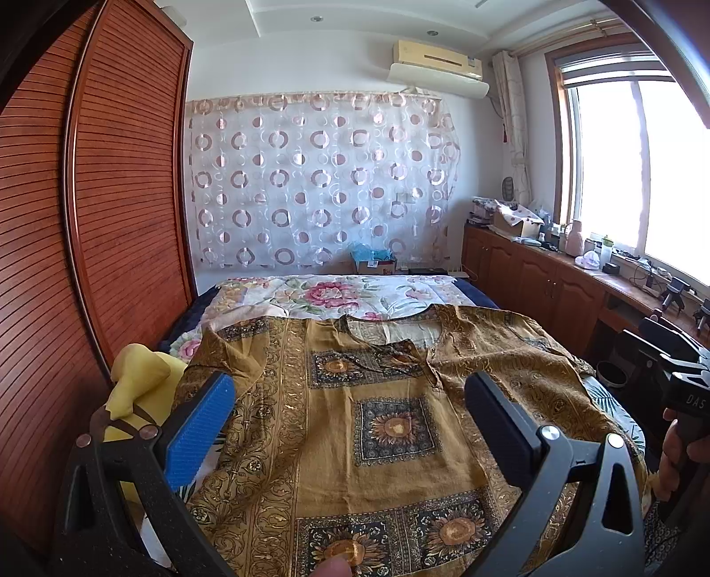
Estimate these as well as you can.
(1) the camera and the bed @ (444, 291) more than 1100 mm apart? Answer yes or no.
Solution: yes
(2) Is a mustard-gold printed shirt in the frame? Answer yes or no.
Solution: yes
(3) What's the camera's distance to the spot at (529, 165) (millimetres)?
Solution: 1653
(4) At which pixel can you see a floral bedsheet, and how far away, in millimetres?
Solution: (337, 295), 1348 mm
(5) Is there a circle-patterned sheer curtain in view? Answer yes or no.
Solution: yes
